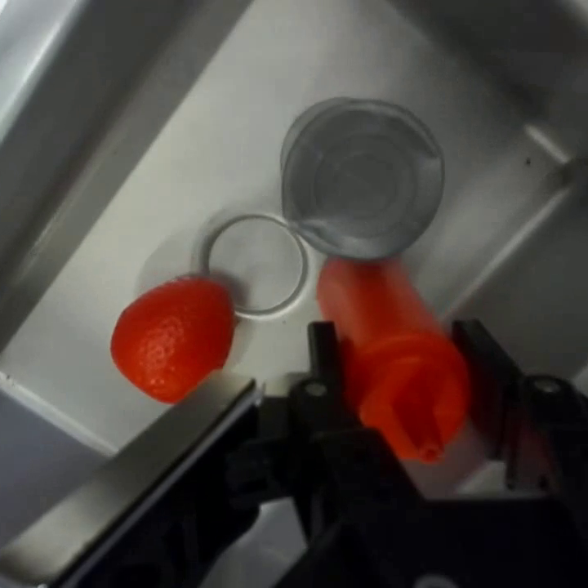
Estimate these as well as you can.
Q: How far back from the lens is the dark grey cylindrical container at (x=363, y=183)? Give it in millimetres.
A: It's roughly 150 millimetres from the lens.
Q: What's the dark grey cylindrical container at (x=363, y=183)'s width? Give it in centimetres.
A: About 4.1 centimetres.
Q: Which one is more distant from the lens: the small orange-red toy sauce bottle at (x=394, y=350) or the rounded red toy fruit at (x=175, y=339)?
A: The rounded red toy fruit is further away.
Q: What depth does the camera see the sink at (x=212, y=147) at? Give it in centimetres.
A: Roughly 21.3 centimetres from the viewpoint.
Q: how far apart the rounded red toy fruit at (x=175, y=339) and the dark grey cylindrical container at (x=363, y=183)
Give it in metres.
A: Around 0.090 metres.
